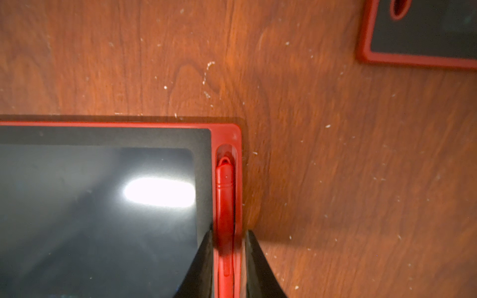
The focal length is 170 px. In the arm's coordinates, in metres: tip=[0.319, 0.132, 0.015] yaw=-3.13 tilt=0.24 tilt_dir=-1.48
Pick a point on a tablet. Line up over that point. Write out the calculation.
Tablet: at (77, 134)
Spot straight below the gripper: (232, 242)
Offset right in the image ~ -0.081 m
Offset up in the image ~ 0.057 m
Image right, in the arm's axes = (cos(yaw), sin(yaw)) = (cos(-3.13), sin(-3.13)) = (-1.000, -0.012)
Image up, in the arm's axes = (-sin(yaw), cos(yaw)) = (0.012, -1.000)
Move = offset right * image right + offset up * image up = -0.081 * (-1.000, -0.012) + 0.057 * (0.012, -1.000) = (0.082, -0.056) m
Target = tip + move = (0.319, 0.132) + (0.082, -0.056) = (0.401, 0.076) m
Length of the move = sqrt(0.082**2 + (-0.056)**2) = 0.099 m
Lined up to begin with (within 0.02 m)? 0.099 >= 0.02, so no
